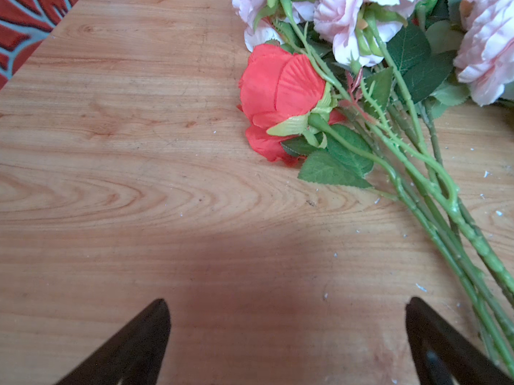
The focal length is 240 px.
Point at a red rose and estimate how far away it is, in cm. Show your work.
Pixel: (281, 85)
Opposite edges: (240, 89), (303, 114)
Size in the image = √((303 - 240)² + (114 - 89)²) = 68 px
Actual size ≈ 4.6 cm
Distance = focal length · actual size / size in the image = 240 · 4.6 / 68 = 16.2 cm
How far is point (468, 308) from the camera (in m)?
0.15
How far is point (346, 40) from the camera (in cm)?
17.8
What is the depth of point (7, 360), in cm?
12.9
